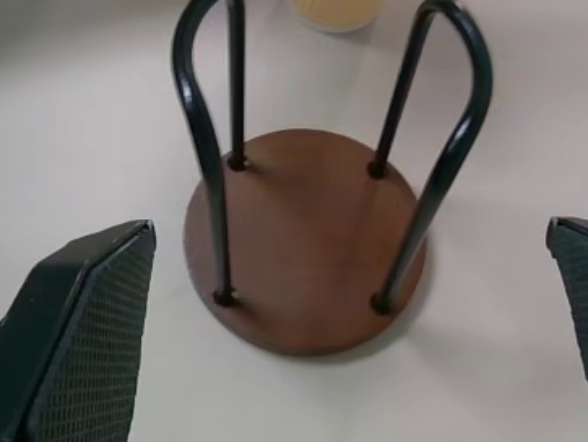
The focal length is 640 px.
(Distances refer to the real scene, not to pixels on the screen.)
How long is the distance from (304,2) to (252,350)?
0.573ft

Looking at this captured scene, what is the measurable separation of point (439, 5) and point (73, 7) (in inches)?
8.89

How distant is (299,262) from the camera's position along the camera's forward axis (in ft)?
0.89

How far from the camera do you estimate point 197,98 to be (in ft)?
0.53

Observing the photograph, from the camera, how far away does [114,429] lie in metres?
0.08

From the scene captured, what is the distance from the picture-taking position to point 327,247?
0.28m

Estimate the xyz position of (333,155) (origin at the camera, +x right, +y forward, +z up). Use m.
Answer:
(0.018, 0.296, 0.031)

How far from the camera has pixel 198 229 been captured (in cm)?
27.7

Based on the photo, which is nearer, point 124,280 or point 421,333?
point 124,280

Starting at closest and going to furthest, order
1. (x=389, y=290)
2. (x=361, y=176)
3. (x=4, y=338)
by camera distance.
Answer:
1. (x=4, y=338)
2. (x=389, y=290)
3. (x=361, y=176)

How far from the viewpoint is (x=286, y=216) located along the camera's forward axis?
0.28 m

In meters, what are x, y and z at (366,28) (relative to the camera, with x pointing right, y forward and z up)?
(0.039, 0.338, 0.103)

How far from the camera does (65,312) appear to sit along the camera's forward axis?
0.233 feet

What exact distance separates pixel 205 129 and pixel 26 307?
0.332 ft

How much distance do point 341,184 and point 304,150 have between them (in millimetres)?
24

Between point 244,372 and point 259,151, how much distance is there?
0.324 feet

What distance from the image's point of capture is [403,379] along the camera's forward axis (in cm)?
25.9

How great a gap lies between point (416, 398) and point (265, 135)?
132 millimetres

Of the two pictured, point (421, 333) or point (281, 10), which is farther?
point (281, 10)

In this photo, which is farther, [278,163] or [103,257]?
[278,163]

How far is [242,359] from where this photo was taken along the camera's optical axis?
258mm

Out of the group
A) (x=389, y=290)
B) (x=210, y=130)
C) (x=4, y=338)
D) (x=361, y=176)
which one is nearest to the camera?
(x=4, y=338)

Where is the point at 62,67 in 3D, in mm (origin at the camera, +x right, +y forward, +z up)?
(-118, 318, 78)
